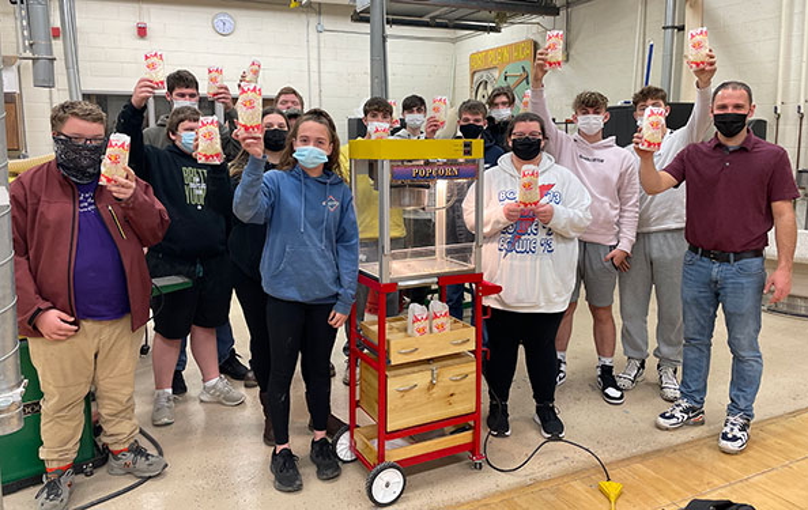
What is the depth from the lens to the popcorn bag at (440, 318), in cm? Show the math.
Opposite edges: (436, 299), (438, 333)
Actual size across the view ~ 13.5 cm
Size in the image = sqrt((438 - 436)**2 + (333 - 299)**2) = 34 px
Focal length ~ 610 px
Depth = focal length * actual size / size in the image = 610 * 13.5 / 34 = 242.2 cm
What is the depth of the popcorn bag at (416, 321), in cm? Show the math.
Opposite edges: (417, 303), (418, 336)
Actual size across the view ~ 13.1 cm
Size in the image = sqrt((418 - 417)**2 + (336 - 303)**2) = 33 px
Depth = focal length * actual size / size in the image = 610 * 13.1 / 33 = 242.2 cm
